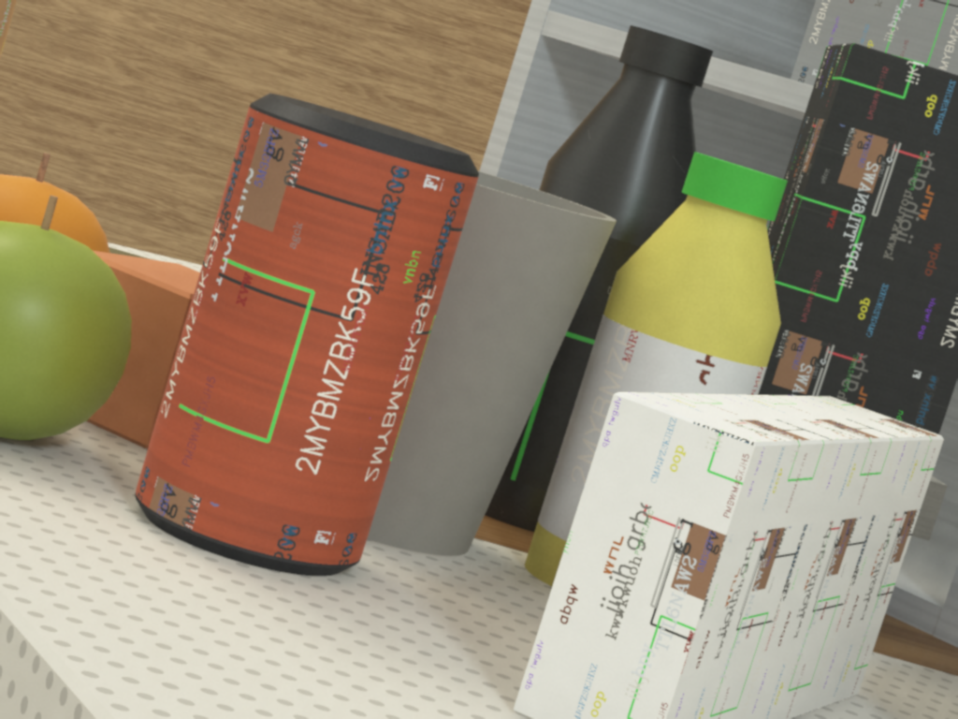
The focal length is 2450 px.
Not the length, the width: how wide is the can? 6.5 centimetres or so.
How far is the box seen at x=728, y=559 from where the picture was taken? About 58.2 centimetres from the camera.
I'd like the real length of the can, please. 12.5 centimetres, roughly.
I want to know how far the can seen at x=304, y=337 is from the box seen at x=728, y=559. It's about 13.7 centimetres.
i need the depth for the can Depth: 65.2 centimetres.
